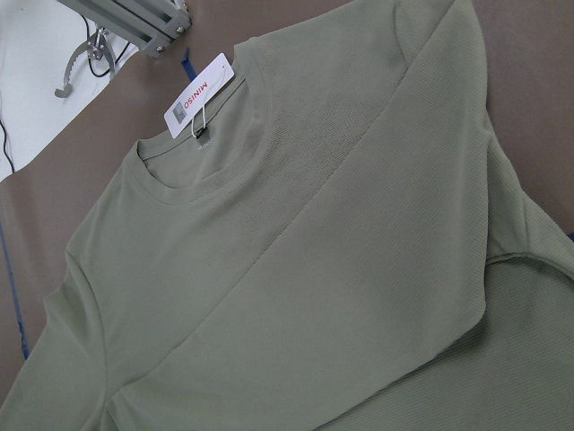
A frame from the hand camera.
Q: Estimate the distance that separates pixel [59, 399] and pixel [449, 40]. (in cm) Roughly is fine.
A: It comes to 58 centimetres.
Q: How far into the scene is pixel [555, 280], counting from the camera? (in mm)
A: Approximately 278 millimetres.
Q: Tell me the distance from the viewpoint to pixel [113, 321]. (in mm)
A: Estimated at 481 millimetres.
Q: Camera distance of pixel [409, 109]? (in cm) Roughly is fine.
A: Somewhere near 34 centimetres.
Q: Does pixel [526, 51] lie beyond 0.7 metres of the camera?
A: no
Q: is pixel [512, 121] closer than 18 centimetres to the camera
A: no
